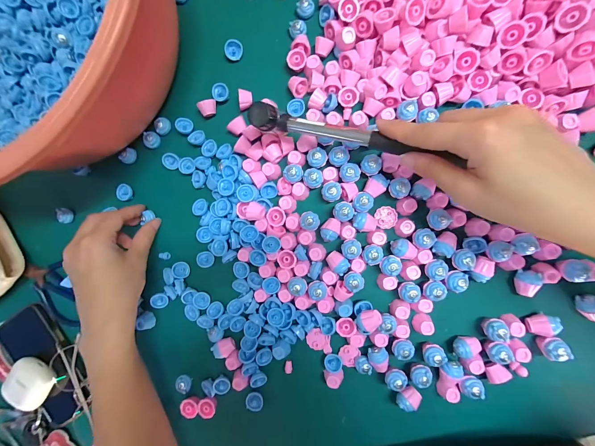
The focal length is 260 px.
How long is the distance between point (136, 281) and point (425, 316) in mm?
294

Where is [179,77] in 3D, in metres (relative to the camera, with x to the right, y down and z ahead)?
(-0.138, -0.170, 0.302)

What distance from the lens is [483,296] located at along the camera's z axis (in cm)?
26.4

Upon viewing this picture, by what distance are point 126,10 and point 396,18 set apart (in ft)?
0.740

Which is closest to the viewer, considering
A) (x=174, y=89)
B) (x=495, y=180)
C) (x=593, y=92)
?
(x=495, y=180)

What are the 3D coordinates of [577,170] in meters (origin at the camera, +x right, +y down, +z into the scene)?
(0.164, -0.031, 0.152)

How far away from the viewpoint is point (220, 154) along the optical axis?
0.291m

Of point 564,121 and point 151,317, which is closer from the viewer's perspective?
point 564,121

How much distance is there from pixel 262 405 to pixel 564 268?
0.331m

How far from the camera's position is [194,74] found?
0.999 feet

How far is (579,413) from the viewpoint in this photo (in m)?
0.255

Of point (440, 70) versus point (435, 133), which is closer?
point (435, 133)

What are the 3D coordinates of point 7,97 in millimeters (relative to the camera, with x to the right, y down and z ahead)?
(-345, -149, 308)

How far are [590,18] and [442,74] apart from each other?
0.360 feet

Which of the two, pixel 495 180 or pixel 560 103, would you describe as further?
pixel 560 103

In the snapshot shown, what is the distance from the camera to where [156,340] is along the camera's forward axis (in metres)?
0.314

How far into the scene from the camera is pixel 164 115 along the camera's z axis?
0.302m

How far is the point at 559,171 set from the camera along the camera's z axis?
0.503ft

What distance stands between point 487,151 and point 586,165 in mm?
56

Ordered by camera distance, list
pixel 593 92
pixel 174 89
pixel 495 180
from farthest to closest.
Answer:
1. pixel 174 89
2. pixel 593 92
3. pixel 495 180

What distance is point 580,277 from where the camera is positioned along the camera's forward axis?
0.232 meters

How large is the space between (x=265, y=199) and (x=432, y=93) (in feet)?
0.651

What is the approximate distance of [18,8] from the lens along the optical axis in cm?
27.6
